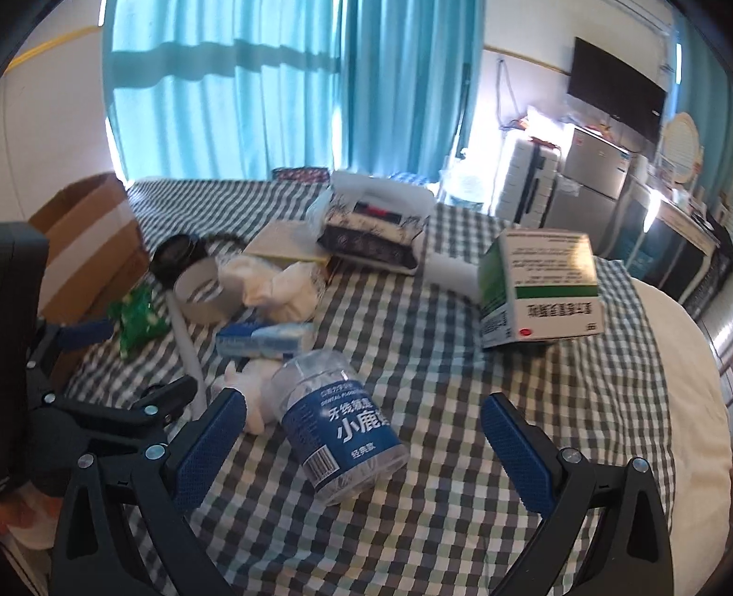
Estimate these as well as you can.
what is the distance from camera to the spot at [205, 280] minus the distance to the spot at [236, 491]
No need to be exact. -> 153 mm.
The green-and-white medicine box at pixel [538, 290] or the spot at [141, 240], farther from camera? -> The spot at [141, 240].
What distance is the spot at [350, 122] from the camera at? No need to be exact. -> 1769 mm.
Using depth, how far is the green-and-white medicine box at pixel [538, 290] from the spot at [236, 116]? No need to be exact. -> 1291 mm.
